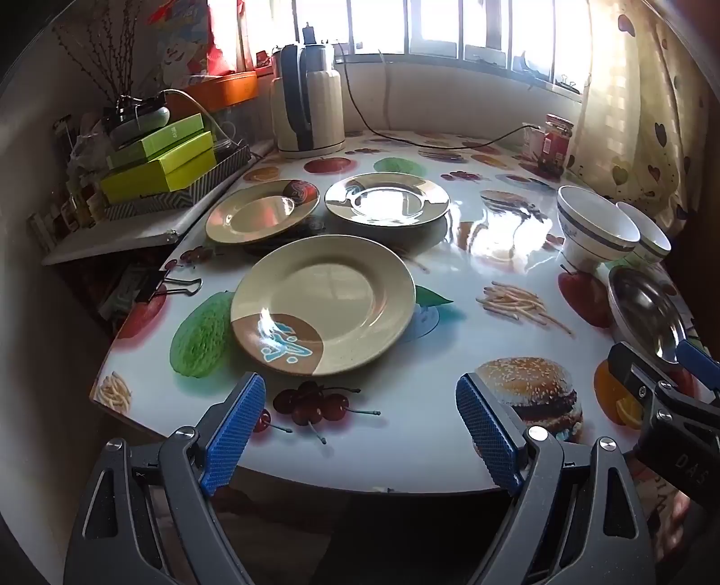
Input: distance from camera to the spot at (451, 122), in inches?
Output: 23.6
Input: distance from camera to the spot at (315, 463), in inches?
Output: 5.5
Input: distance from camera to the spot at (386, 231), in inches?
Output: 11.5
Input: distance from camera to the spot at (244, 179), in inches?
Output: 17.0
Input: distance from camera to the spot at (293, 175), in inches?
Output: 16.4
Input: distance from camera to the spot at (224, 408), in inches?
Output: 3.2
